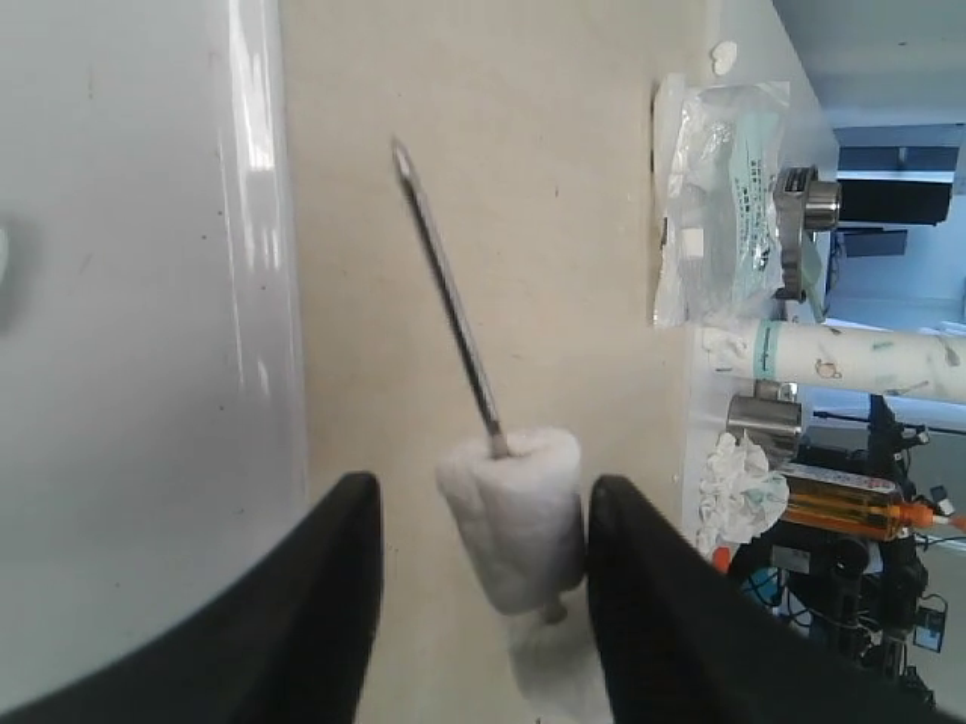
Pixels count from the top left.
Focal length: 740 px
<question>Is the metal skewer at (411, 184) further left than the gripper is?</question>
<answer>yep</answer>
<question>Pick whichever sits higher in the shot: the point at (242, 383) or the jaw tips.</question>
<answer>the point at (242, 383)</answer>
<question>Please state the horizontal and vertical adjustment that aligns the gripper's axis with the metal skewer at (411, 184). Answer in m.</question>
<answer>left: 0.030 m, up: 0.020 m</answer>
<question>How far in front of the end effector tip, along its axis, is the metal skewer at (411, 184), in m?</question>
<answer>0.204 m</answer>
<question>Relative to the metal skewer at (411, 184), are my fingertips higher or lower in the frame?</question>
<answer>lower</answer>
